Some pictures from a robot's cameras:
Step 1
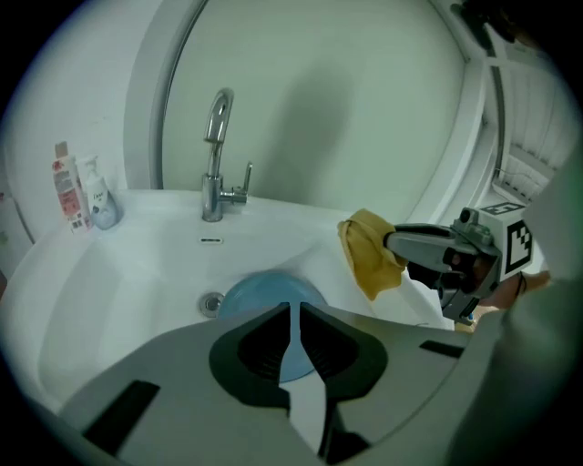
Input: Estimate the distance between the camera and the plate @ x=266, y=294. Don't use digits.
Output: Three hundred twenty-two millimetres
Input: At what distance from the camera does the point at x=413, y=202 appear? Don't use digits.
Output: Eight hundred forty millimetres
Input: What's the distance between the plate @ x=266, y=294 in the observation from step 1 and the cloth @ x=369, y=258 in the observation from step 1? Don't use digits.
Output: Two hundred sixty millimetres
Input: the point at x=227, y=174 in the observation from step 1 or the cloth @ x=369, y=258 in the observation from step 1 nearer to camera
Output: The cloth @ x=369, y=258 in the observation from step 1
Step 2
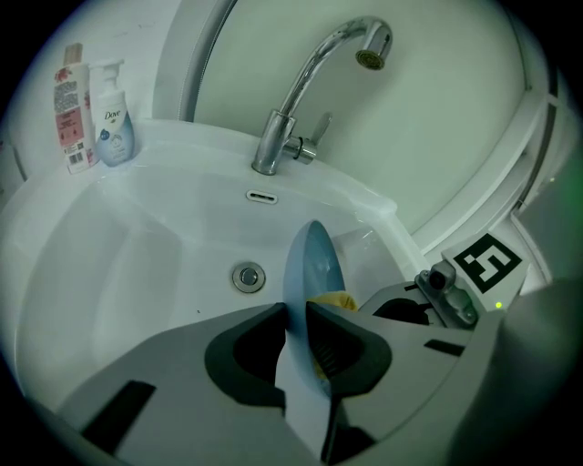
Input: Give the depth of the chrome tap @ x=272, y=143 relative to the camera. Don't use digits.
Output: One hundred ninety-nine millimetres
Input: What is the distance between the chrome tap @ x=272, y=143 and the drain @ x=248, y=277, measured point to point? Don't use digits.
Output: Two hundred forty-two millimetres
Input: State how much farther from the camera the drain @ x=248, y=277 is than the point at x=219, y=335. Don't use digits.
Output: One hundred ninety-eight millimetres
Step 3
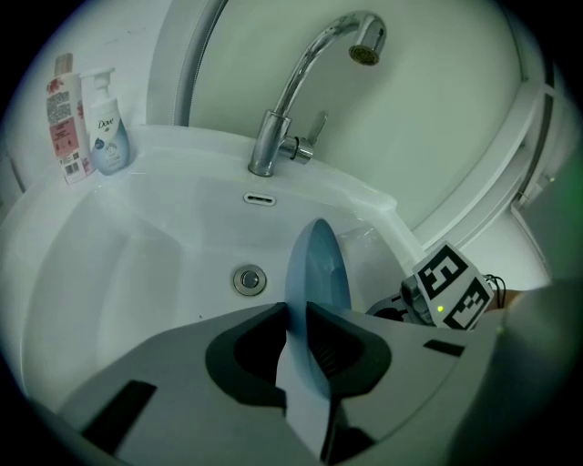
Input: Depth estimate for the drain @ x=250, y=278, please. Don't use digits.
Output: Two hundred fifty-two millimetres
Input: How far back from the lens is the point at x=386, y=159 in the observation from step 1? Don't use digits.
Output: Five hundred fifty-seven millimetres
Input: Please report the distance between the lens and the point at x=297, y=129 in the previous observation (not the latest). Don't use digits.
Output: Three hundred forty-nine millimetres
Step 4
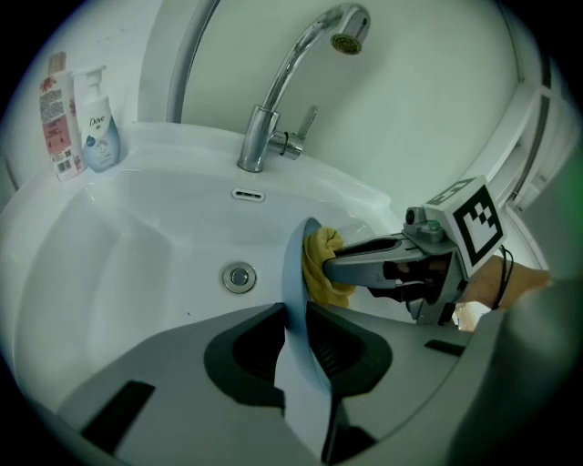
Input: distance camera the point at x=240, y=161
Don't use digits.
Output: Two hundred eighteen millimetres
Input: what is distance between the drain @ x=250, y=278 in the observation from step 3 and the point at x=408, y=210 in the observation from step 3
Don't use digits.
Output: Nine hundred seventy-eight millimetres
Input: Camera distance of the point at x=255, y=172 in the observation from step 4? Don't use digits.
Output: Two hundred thirty-four millimetres
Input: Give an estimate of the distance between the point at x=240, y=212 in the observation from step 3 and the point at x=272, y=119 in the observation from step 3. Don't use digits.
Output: One hundred sixty millimetres
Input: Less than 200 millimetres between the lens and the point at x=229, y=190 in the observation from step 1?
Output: No
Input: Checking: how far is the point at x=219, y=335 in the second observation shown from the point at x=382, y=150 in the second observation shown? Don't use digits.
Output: Six hundred thirty-five millimetres
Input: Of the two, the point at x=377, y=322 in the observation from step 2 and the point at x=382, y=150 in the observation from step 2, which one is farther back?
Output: The point at x=382, y=150 in the observation from step 2
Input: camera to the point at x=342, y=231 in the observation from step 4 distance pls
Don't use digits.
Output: Three hundred forty-seven millimetres
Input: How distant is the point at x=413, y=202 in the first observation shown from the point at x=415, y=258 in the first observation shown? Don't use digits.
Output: One thousand one hundred one millimetres
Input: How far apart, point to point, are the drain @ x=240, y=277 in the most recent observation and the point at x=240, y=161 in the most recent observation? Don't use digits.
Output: Two hundred twelve millimetres
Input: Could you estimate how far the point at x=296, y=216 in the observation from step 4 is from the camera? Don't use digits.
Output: Two hundred seventy-seven millimetres
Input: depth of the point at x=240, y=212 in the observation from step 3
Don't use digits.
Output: Two hundred thirty-two millimetres
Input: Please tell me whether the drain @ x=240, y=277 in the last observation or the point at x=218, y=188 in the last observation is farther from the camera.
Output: The drain @ x=240, y=277 in the last observation
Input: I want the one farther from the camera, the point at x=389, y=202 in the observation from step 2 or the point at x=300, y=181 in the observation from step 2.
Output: The point at x=389, y=202 in the observation from step 2
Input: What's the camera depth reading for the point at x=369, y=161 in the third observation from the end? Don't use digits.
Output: Four hundred fifty millimetres
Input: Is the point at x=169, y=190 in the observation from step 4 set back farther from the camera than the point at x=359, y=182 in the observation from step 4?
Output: No
